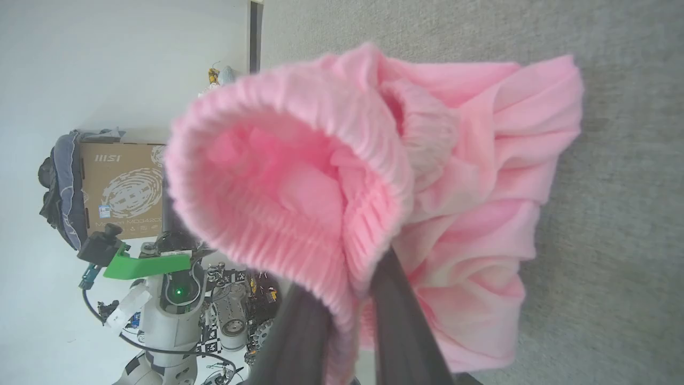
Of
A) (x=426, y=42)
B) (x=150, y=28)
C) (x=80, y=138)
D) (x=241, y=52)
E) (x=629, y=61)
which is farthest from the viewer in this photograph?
(x=241, y=52)

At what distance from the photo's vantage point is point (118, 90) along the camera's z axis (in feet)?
4.435

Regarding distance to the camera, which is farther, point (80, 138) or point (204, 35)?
point (204, 35)

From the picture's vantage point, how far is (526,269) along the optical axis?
131mm

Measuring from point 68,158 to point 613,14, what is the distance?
181.0 centimetres

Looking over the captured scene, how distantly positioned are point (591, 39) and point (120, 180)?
176.1 cm

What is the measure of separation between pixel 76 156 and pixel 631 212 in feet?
5.999

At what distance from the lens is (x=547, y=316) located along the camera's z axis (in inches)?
4.93

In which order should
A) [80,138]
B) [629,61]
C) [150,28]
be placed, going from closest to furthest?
1. [629,61]
2. [80,138]
3. [150,28]

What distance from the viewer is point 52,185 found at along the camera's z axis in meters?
1.299

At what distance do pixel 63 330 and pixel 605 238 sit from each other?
203.0cm

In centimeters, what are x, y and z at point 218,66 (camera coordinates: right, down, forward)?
(-80.4, -82.7, 172.1)

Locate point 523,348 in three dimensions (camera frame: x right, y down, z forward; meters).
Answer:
(0.099, 0.085, 0.138)

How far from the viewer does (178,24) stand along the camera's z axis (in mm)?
1559

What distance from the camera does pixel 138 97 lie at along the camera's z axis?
5.043 feet

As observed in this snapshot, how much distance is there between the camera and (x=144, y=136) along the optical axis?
163.0 cm

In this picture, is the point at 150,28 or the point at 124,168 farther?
the point at 150,28

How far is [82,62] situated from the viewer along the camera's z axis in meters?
1.194

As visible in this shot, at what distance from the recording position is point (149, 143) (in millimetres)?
1590

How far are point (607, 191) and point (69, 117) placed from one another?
1.856 m

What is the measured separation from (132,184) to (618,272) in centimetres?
174.0

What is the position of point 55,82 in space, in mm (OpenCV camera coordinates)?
(-1326, -508, 1158)

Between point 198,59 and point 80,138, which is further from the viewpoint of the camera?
point 198,59
